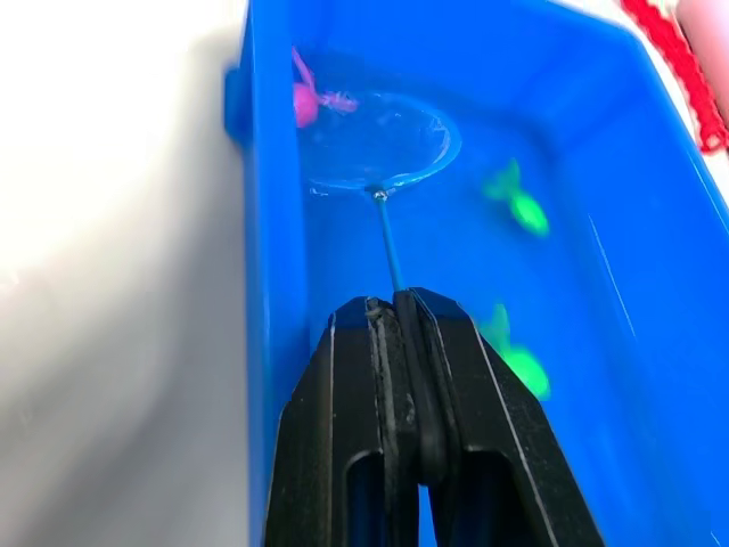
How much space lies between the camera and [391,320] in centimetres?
7.7

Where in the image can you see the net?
(382,144)

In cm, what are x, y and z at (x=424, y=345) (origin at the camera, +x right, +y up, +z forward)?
(1.0, -1.2, 7.1)

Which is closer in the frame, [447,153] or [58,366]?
[58,366]

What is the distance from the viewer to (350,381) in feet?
0.207

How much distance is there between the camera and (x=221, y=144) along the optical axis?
0.199 metres

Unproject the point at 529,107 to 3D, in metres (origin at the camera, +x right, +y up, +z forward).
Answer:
(0.100, 0.096, 0.266)

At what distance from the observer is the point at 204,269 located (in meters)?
0.173

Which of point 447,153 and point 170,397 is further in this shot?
point 447,153

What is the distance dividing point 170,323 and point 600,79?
0.251m

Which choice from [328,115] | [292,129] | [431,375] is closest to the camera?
[431,375]

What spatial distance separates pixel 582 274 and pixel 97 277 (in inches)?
9.11

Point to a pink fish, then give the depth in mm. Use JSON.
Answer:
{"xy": [305, 99], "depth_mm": 191}

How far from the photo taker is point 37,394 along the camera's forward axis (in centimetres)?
13.6

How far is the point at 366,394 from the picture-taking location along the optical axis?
0.061 metres

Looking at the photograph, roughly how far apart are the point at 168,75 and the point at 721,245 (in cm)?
26.6

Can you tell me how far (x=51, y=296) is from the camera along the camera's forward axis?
0.490ft

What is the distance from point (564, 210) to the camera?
0.845 ft

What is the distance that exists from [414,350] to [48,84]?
0.199 m
